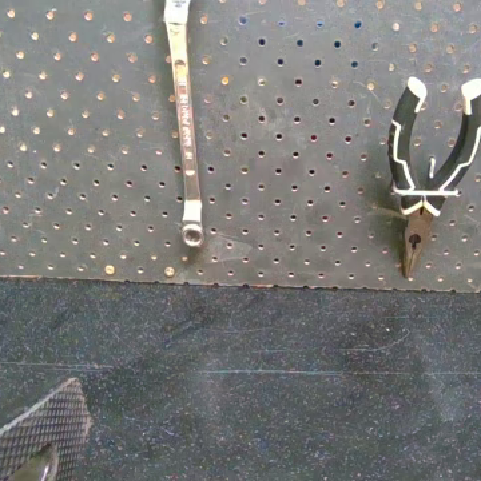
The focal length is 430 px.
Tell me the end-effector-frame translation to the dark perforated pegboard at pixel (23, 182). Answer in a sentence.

In gripper coordinates, the offset from the fingertips to the dark perforated pegboard at pixel (23, 182) is 22.2 cm left, 3.6 cm down and 24.1 cm forward.

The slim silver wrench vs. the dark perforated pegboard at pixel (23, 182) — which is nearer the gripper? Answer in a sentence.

Among the slim silver wrench and the dark perforated pegboard at pixel (23, 182), the end effector's fingertips are closer to the slim silver wrench.

